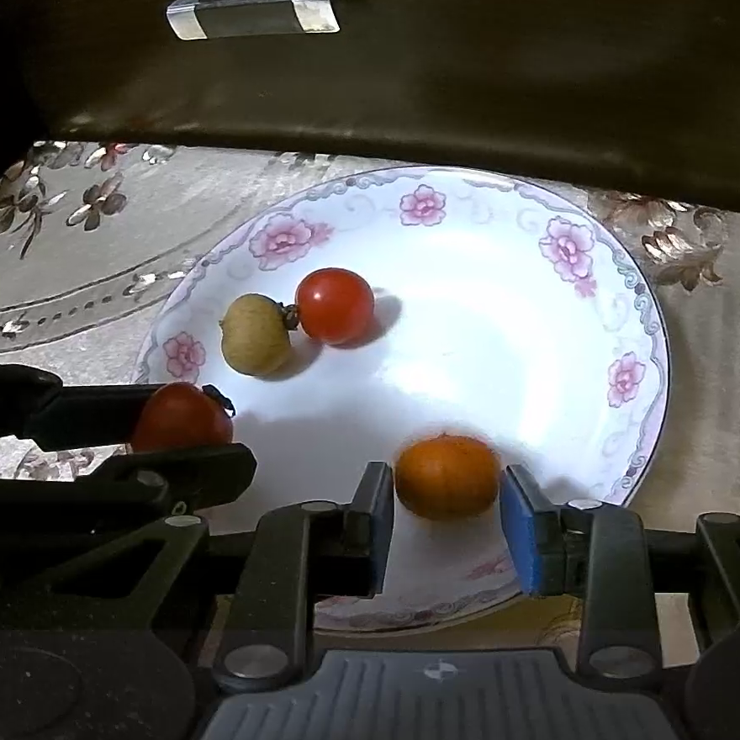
| Distance (the metal handle at pixel x=273, y=6, the small red tomato at pixel x=335, y=302) | 130 mm |
| the metal handle depth (from camera) | 230 mm |
